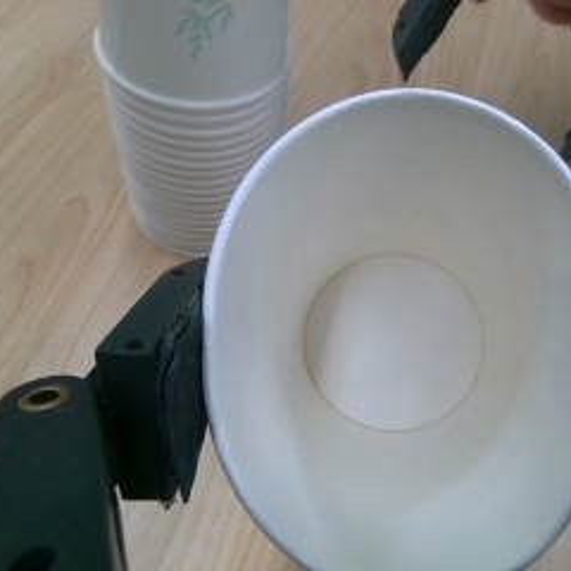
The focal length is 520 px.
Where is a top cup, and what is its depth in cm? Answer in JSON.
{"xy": [196, 51], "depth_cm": 16.3}
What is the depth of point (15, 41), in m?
0.314
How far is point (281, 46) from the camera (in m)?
0.183
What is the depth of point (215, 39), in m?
0.161
